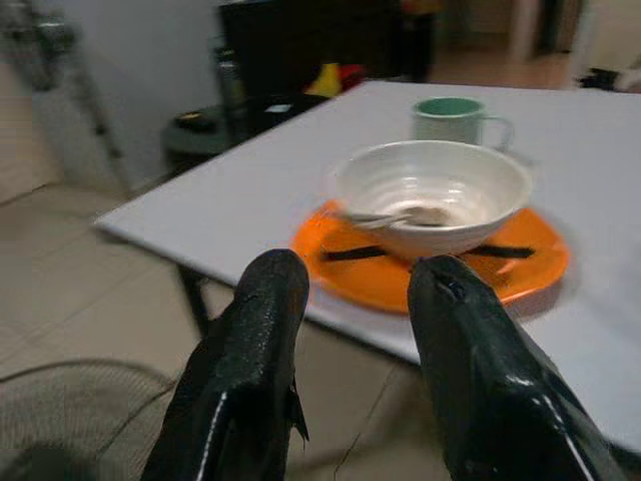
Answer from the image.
### What distance separates the dark strip at (351, 254) from the camera?
0.359 meters

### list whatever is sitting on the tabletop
orange plate, white bowl, utensil, green and white mug

### how far between the surface at (375, 192) and the surface at (521, 190)
0.127 meters

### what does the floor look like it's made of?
light-colored tiles

### For this image, determine the depth of the surface at (535, 282).
0.306 meters

### Please determine how far apart the dark strip at (351, 254) and the surface at (605, 428) are.
0.209 meters

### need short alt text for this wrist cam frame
Two black gripper fingers reach toward a bowl on a plate at a table, with a mug behind it.

